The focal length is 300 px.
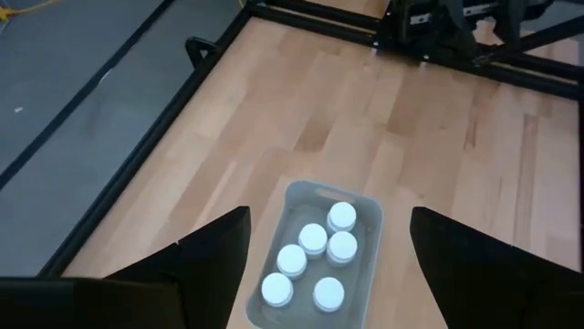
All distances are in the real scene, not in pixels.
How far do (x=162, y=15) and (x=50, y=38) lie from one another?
0.767 m

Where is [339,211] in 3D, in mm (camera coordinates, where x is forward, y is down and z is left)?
(406, 61, -62)

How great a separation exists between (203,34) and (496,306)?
223.5cm

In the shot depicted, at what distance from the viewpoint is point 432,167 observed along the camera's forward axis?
51.4cm

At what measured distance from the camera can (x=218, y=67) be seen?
0.643m

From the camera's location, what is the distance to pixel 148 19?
2070mm

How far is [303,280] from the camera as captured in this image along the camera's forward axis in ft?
1.422

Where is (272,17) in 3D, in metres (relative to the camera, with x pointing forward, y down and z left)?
(0.706, -0.358, 0.054)

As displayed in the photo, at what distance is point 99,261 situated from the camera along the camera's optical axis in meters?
0.457

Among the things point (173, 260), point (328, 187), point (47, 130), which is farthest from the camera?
point (47, 130)

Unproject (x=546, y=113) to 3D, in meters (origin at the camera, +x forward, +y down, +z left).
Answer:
(0.560, -0.103, -0.482)

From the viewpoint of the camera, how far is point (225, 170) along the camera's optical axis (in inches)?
20.68

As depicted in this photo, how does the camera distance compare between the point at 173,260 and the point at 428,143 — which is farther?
the point at 428,143

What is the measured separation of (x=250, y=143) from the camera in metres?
0.550

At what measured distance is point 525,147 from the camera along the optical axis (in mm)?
526

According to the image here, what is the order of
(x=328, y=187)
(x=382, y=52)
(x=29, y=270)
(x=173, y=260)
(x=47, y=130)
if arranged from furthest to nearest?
(x=47, y=130)
(x=29, y=270)
(x=382, y=52)
(x=328, y=187)
(x=173, y=260)

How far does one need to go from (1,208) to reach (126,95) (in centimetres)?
82.7

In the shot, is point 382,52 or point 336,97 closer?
point 336,97

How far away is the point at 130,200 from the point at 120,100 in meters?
1.500

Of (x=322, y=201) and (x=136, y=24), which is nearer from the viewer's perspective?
(x=322, y=201)

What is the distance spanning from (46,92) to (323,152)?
6.702 feet

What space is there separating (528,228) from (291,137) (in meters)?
0.414

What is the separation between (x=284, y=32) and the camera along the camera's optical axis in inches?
27.18
